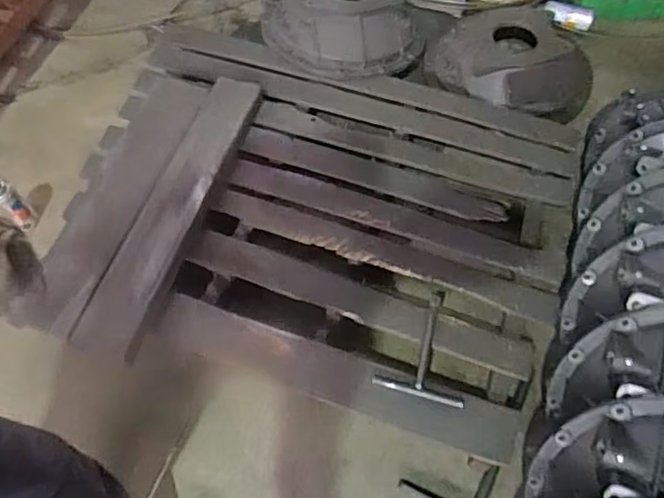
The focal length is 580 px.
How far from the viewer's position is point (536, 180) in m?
1.30

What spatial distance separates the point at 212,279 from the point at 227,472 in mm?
374

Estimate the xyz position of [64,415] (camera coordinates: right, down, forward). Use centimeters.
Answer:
(-49.7, 30.9, 108.9)

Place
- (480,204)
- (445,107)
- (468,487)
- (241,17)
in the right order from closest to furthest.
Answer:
(468,487) < (480,204) < (445,107) < (241,17)

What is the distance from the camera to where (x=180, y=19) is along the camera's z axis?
163.6cm

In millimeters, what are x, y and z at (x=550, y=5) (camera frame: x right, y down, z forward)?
(598, -667, 1605)

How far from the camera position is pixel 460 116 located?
4.583 feet

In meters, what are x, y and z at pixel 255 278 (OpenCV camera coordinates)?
(-0.158, 0.060, 1.204)

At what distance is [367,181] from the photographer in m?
1.31

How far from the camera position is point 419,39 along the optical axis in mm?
1576

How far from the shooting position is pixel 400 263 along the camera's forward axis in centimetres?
120.8

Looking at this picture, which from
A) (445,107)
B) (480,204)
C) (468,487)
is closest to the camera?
(468,487)

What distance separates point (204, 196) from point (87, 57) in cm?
71.9

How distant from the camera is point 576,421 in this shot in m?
0.90

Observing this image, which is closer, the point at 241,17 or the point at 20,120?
the point at 20,120

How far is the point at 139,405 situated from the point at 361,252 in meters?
0.53

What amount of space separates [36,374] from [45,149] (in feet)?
2.04

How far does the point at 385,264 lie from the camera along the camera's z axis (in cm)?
121.0

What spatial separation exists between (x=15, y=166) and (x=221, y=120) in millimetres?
520

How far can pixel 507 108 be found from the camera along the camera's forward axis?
140.8 cm

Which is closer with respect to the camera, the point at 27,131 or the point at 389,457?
the point at 389,457

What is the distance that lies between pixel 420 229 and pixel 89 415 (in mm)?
749

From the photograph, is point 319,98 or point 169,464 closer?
point 169,464
